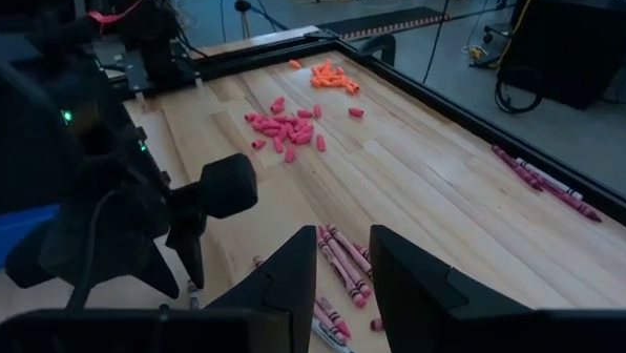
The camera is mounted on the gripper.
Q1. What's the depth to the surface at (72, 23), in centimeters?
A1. Roughly 18.4 cm

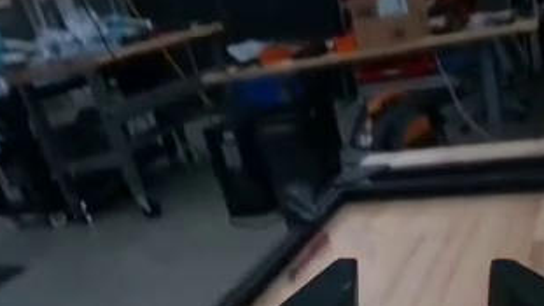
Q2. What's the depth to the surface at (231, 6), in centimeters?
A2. Roughly 474.7 cm

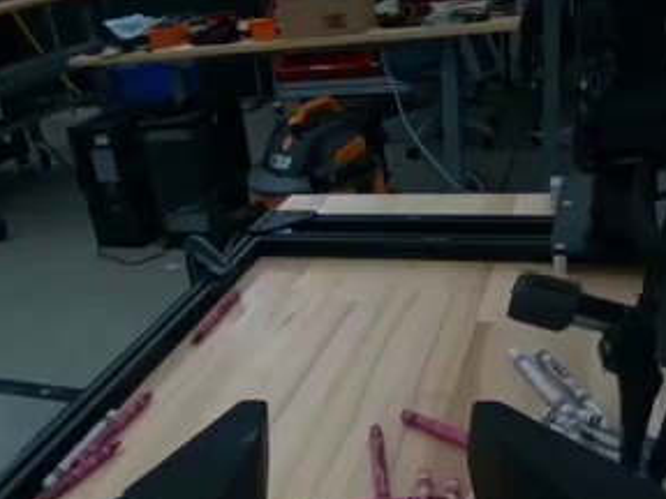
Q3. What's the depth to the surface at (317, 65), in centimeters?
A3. Roughly 378.8 cm

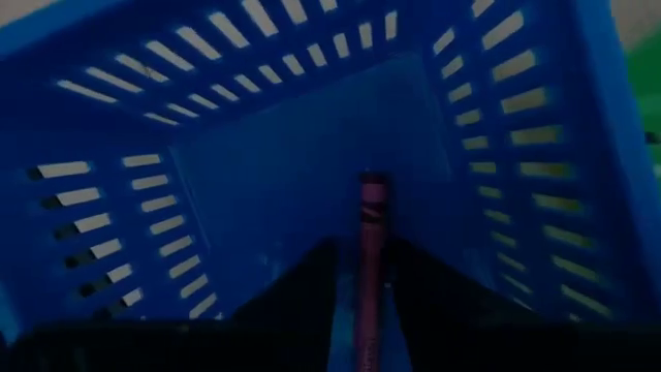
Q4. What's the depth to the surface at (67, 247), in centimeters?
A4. Roughly 7.0 cm

